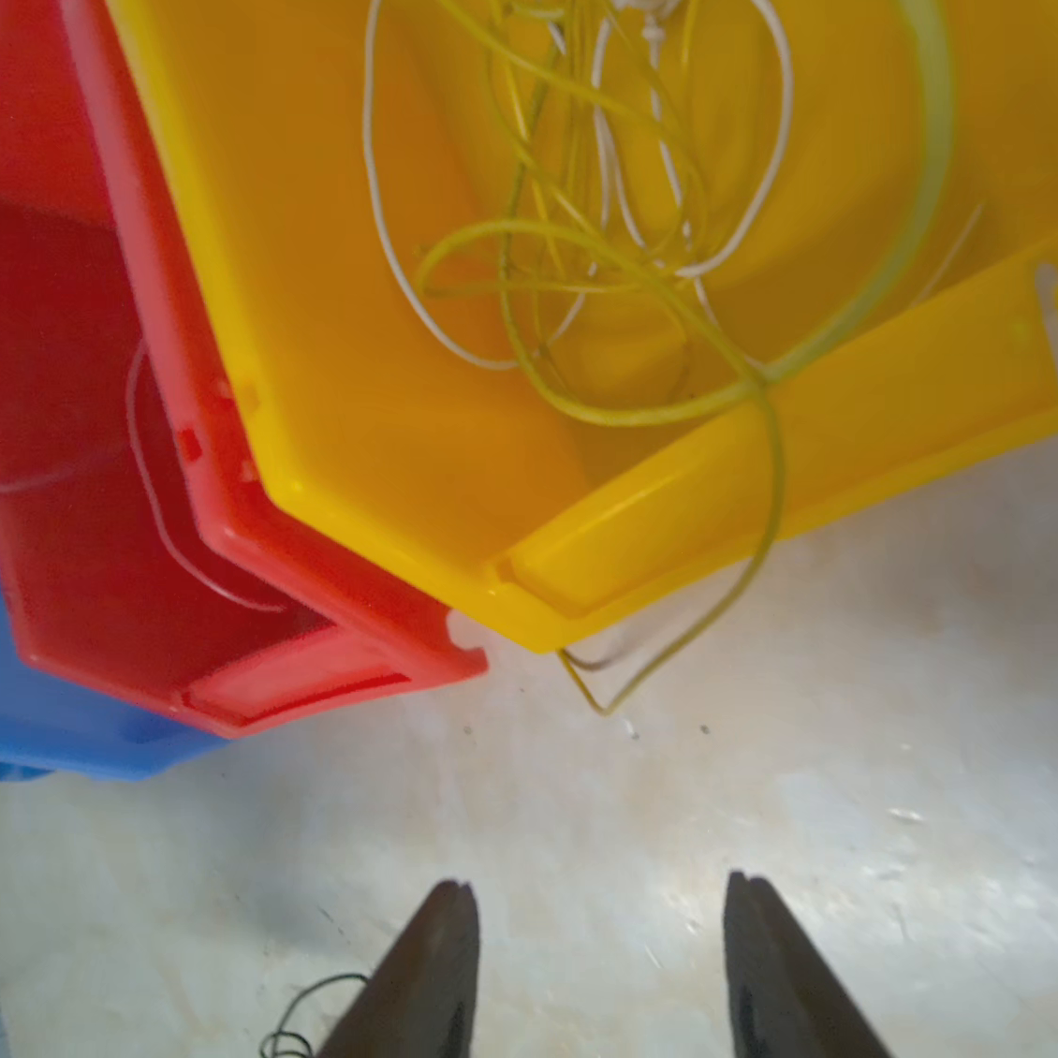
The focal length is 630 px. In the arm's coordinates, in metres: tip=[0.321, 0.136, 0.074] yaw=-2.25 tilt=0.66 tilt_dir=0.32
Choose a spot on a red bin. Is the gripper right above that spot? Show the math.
Red bin: pixel (181, 599)
Going straight down, the gripper lands at: (754, 733)
Offset right in the image ≈ -0.174 m
Offset up in the image ≈ 0.016 m
Image right, in the arm's axes = (cos(yaw), sin(yaw)) = (cos(-2.25), sin(-2.25)) = (-0.628, -0.778)
Image up, in the arm's axes = (-sin(yaw), cos(yaw)) = (0.778, -0.628)
Move = offset right × image right + offset up × image up = -0.174 × (-0.628, -0.778) + 0.016 × (0.778, -0.628) = (0.122, 0.125) m
New position = tip + move = (0.321, 0.136) + (0.122, 0.125) = (0.443, 0.261) m
Length of the move = √(0.122² + 0.125²) = 0.175 m
Lined up (within 0.02 m)? 0.175 ≥ 0.02, so no
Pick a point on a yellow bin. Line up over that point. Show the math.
Yellow bin: pixel (250, 22)
Going straight down, the gripper lands at: (754, 733)
Offset right in the image ≈ -0.083 m
Offset up in the image ≈ 0.139 m
Image right, in the arm's axes = (cos(yaw), sin(yaw)) = (cos(-2.25), sin(-2.25)) = (-0.628, -0.778)
Image up, in the arm's axes = (-sin(yaw), cos(yaw)) = (0.778, -0.628)
Move = offset right × image right + offset up × image up = -0.083 × (-0.628, -0.778) + 0.139 × (0.778, -0.628) = (0.160, -0.023) m
New position = tip + move = (0.321, 0.136) + (0.160, -0.023) = (0.481, 0.113) m
Length of the move = √(0.160² + (-0.023)²) = 0.162 m
Already lined up (within 0.02 m)? 0.162 ≥ 0.02, so no
